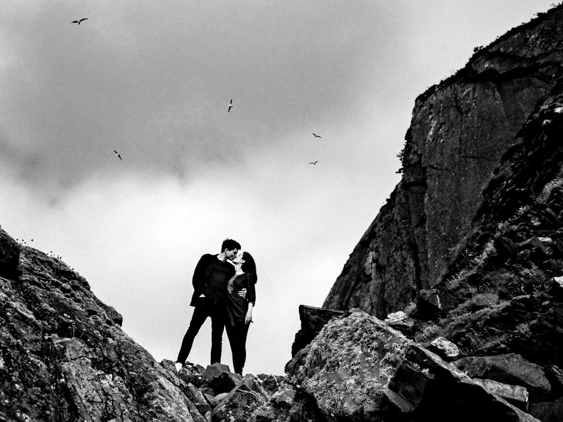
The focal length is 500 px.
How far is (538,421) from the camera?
6.87 meters

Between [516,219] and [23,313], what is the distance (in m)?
13.3

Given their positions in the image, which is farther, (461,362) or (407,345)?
(461,362)

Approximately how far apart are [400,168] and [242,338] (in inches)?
783

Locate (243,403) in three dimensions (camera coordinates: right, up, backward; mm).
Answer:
(-842, -3948, -10613)

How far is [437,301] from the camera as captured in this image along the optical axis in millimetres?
14028

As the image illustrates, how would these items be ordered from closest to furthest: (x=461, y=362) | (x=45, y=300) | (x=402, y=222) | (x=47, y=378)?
(x=47, y=378) < (x=45, y=300) < (x=461, y=362) < (x=402, y=222)

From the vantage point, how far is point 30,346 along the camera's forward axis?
6.49m

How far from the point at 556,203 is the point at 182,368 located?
35.8 ft

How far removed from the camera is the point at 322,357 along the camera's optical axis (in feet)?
29.5

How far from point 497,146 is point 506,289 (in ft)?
54.3

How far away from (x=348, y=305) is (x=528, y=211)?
1713 cm

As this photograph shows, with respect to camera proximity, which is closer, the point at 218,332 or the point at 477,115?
the point at 218,332

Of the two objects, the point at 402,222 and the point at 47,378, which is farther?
the point at 402,222

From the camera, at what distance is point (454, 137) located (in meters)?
29.5

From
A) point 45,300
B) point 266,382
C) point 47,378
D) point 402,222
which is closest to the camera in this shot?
point 47,378

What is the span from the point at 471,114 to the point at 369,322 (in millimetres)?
23521

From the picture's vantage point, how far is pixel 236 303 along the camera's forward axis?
51.0 ft

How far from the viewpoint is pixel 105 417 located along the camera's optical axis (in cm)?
655

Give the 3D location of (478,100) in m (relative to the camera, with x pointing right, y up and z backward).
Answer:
(10.88, 6.28, -29.42)

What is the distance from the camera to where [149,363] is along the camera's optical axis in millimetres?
8667

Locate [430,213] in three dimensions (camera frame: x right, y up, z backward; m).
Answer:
(7.69, -0.06, -27.72)

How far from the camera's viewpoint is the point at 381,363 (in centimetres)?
812
